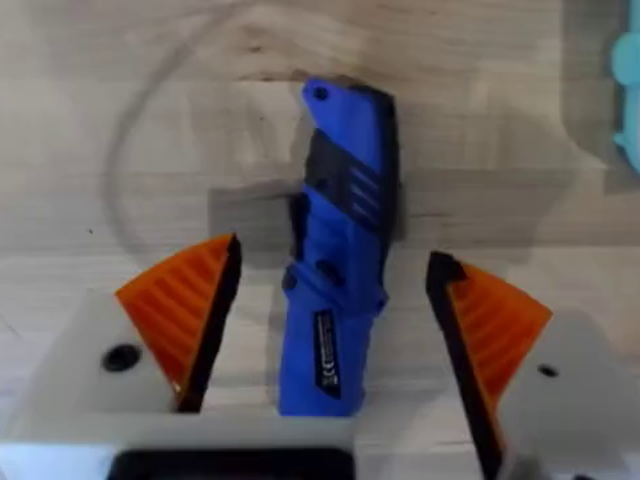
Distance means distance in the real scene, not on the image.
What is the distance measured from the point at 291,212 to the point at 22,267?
15.0 cm

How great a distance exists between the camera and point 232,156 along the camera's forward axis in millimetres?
256

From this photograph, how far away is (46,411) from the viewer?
12.7 centimetres

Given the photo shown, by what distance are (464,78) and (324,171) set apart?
0.092 m

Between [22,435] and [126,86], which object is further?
[126,86]

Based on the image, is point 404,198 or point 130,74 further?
point 404,198

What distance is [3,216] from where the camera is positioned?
0.258 metres

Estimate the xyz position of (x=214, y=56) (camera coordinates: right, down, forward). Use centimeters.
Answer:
(-5.2, -9.0, 24.0)

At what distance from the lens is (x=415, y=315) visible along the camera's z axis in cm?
29.3

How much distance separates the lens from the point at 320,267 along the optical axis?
0.780ft

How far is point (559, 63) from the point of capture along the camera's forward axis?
9.85 inches

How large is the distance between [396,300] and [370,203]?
0.081 meters

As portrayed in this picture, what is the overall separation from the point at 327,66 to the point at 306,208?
0.073 metres

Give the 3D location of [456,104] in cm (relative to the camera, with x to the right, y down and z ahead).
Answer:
(7.2, -7.1, 25.4)

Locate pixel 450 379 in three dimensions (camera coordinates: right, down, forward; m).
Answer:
(0.082, 0.088, 0.309)

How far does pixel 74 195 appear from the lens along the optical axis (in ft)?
0.843

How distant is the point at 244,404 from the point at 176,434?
202 millimetres

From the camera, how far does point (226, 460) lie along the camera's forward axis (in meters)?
0.110

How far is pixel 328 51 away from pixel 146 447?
0.647 feet

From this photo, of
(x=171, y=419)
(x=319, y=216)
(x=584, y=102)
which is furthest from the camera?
(x=584, y=102)

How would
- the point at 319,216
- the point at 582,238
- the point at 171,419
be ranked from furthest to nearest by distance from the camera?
the point at 582,238
the point at 319,216
the point at 171,419

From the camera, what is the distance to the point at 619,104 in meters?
0.259
